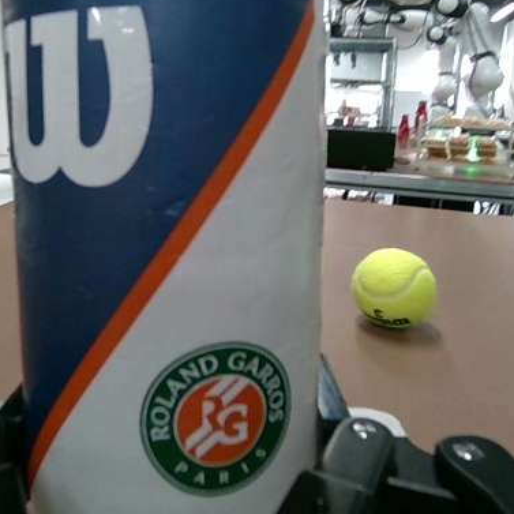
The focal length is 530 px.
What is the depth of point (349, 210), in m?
0.978
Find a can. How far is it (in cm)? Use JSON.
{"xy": [167, 202], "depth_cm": 8.9}
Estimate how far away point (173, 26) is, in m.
0.084
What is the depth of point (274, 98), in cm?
9.2
